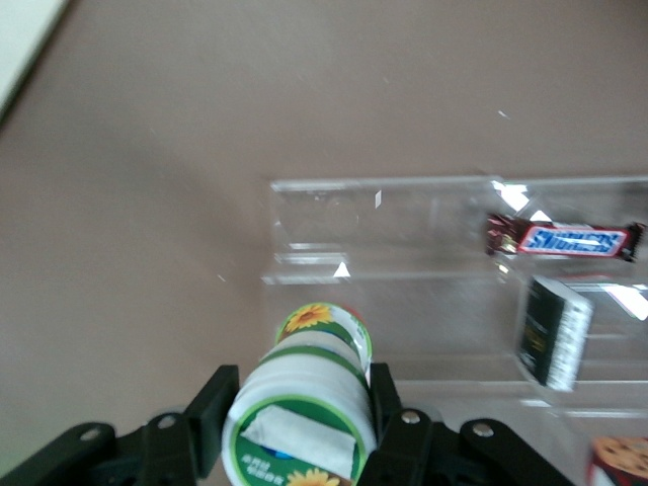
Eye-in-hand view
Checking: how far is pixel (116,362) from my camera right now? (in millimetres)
470 millimetres

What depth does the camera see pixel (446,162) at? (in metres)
0.409 metres

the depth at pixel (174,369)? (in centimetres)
46.7 centimetres

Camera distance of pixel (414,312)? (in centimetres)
43.9 centimetres

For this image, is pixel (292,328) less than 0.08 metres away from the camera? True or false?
false

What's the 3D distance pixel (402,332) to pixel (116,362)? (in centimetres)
34.5 centimetres

